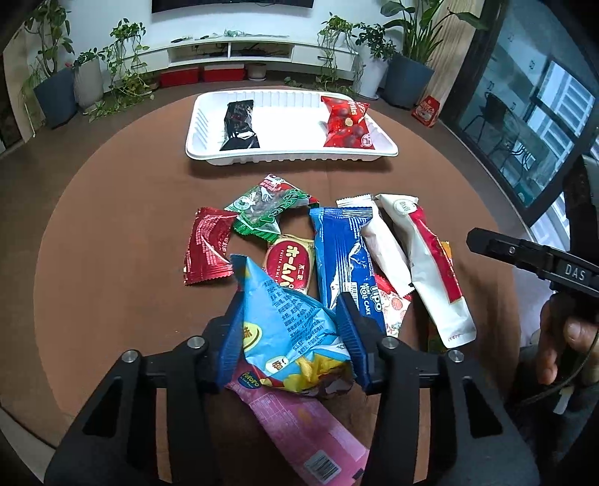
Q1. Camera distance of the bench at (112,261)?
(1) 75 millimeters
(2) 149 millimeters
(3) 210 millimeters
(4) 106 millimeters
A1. (2)

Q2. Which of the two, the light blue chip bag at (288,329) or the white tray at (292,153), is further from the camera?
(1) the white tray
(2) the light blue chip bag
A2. (1)

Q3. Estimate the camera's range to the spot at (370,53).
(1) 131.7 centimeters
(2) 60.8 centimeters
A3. (1)

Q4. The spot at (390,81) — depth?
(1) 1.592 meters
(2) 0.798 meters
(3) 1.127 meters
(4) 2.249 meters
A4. (1)

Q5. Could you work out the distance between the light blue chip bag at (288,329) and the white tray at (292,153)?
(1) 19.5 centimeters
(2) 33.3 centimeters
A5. (1)

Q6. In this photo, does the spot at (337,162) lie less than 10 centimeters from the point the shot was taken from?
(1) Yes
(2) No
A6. (2)

